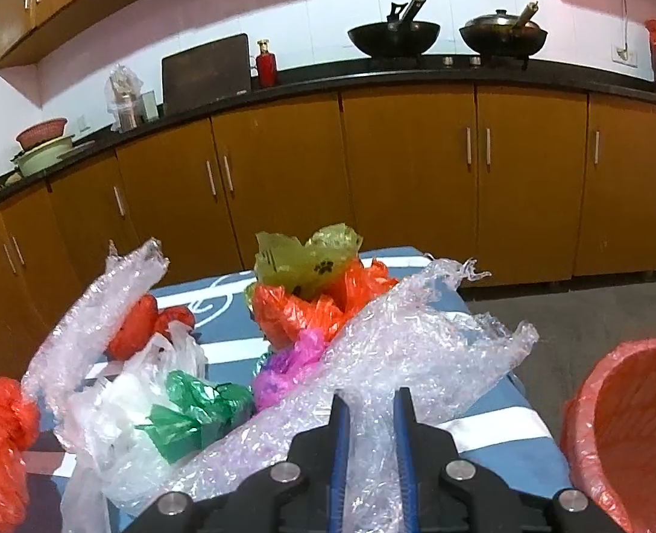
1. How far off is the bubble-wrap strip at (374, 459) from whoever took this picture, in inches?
The camera is 4 inches from the bubble-wrap strip at (374, 459).
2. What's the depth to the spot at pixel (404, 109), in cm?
95 centimeters.
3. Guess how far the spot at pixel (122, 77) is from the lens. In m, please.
Looks like 1.24 meters.
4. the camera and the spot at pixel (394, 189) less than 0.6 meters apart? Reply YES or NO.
NO
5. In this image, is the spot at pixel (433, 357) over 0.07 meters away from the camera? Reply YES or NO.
YES
